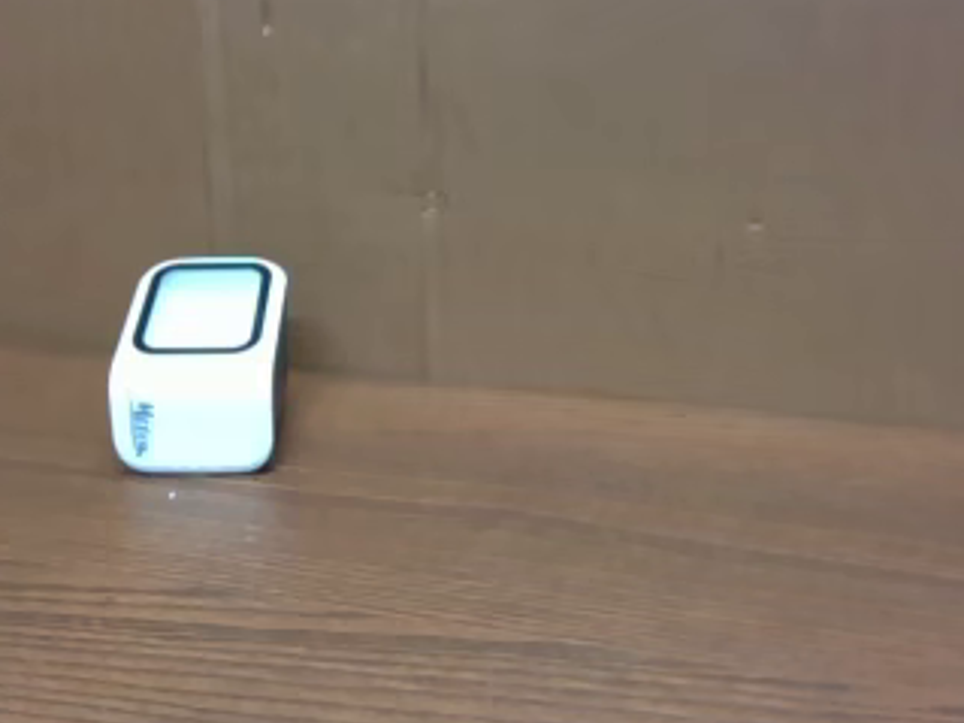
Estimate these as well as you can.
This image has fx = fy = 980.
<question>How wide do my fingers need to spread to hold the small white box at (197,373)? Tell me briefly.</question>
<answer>Around 9.4 centimetres, I'd say.</answer>
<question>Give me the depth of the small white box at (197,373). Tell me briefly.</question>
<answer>Roughly 52.7 centimetres from the viewpoint.</answer>
